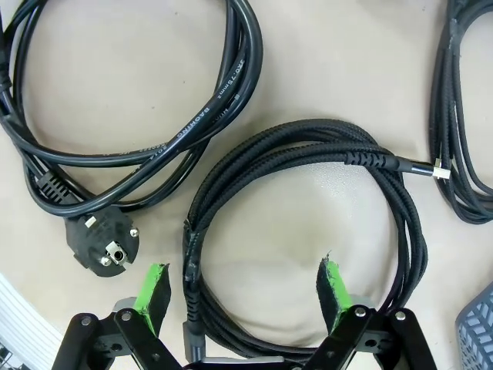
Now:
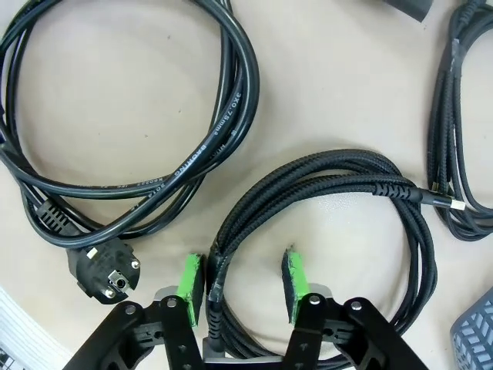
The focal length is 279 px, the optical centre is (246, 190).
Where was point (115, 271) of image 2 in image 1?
[113, 243]
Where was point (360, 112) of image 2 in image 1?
[362, 86]
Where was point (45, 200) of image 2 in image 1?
[46, 172]
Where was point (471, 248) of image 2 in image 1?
[477, 232]
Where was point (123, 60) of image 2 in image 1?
[131, 33]
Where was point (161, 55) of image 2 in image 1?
[167, 29]
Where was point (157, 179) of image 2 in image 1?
[159, 145]
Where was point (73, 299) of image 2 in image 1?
[70, 279]
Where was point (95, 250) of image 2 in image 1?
[93, 219]
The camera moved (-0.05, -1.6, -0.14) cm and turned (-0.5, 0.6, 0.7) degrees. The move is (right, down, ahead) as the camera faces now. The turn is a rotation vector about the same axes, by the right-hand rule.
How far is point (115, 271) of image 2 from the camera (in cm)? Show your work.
Same point in image 1: (113, 243)
Lens distortion: too large to triangulate
Estimated depth ≈ 12.9 cm
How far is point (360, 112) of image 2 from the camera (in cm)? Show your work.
Same point in image 1: (362, 86)
Lens distortion: too large to triangulate
Estimated depth ≈ 13.0 cm
